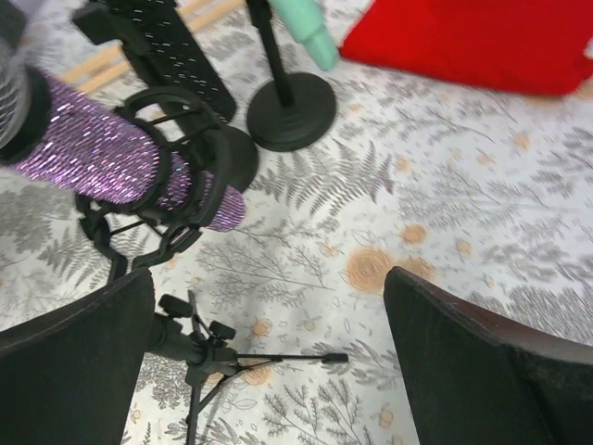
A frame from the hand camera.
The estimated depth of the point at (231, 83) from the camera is 54 cm.
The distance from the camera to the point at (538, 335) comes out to 9 cm.
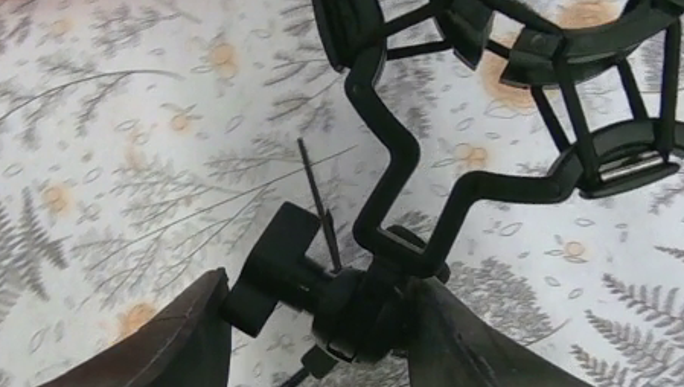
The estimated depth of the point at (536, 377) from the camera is 9 cm.
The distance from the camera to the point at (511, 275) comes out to 32 cm.
